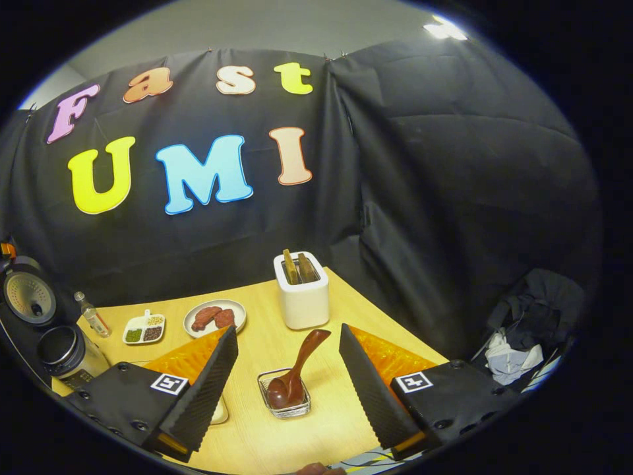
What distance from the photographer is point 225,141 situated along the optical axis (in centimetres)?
73.9

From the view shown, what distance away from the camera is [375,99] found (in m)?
0.867

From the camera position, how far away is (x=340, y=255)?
1071mm

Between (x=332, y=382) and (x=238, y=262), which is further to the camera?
(x=238, y=262)

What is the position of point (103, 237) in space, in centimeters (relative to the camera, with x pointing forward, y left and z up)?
(50.5, 82.1, 1.1)

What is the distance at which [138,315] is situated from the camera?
0.519 metres

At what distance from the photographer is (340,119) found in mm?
1003

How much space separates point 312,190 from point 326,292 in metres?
0.655

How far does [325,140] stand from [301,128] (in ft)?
0.459

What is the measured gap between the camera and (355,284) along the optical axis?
1.056 meters

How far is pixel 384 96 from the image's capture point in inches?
32.15

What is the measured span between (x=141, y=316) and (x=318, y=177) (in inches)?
41.27

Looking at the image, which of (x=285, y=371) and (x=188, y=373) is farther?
(x=285, y=371)

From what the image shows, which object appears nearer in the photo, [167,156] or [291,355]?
[291,355]

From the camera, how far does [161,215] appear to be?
644mm

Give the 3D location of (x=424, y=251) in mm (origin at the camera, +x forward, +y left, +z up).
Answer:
(872, -497, -68)

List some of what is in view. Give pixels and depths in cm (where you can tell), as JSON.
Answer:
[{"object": "rice cooker", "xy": [67, 353]}, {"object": "wire chopstick holder", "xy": [286, 411]}, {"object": "divided seasoning dish", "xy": [145, 328], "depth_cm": 44.0}, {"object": "small bottle", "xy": [91, 315]}, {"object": "white toaster", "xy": [301, 291], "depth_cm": 46.3}]

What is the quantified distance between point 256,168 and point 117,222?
645mm
